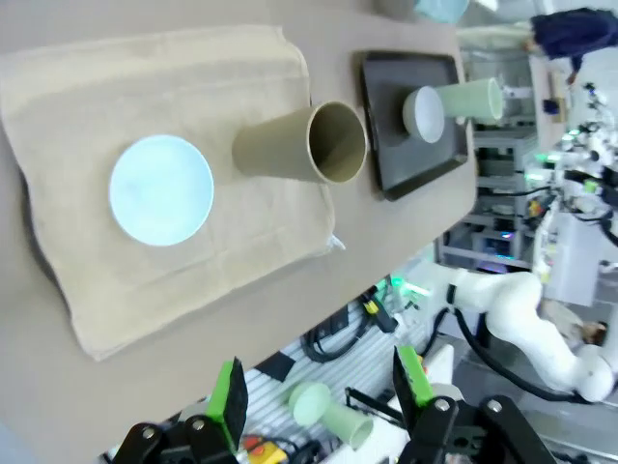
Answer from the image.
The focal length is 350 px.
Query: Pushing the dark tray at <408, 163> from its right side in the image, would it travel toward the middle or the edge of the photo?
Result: the middle
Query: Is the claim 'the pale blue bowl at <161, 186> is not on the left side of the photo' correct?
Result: no
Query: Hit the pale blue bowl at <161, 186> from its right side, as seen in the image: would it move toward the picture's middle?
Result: no
